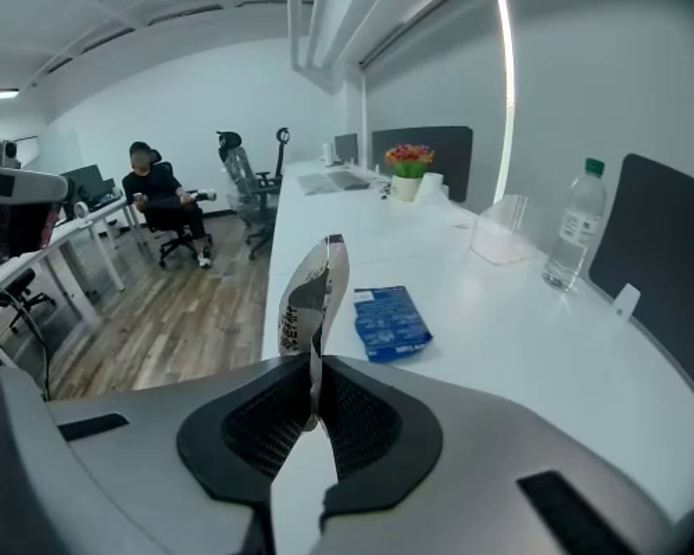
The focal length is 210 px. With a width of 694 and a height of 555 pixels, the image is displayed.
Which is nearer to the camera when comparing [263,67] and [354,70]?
[354,70]

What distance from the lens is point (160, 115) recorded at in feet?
5.745

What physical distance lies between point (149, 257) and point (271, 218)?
171.7 centimetres

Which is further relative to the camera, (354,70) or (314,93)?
(314,93)

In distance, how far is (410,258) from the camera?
1.284ft

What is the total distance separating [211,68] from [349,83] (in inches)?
78.32

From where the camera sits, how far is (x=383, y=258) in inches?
15.41

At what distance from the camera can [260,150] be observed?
2.482 metres

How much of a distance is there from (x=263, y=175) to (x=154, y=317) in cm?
214.6

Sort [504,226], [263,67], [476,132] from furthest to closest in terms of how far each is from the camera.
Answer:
1. [263,67]
2. [476,132]
3. [504,226]

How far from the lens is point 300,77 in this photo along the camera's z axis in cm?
207.8

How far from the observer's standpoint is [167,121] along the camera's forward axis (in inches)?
72.30

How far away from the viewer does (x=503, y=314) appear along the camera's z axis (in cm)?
27.1

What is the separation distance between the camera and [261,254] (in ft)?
6.320

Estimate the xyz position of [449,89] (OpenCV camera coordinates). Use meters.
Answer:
(0.562, -0.929, 0.799)

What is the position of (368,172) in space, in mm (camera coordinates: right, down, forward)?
(146, -639, 1205)

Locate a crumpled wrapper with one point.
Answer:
(312, 297)

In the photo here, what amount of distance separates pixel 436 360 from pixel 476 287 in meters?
0.161
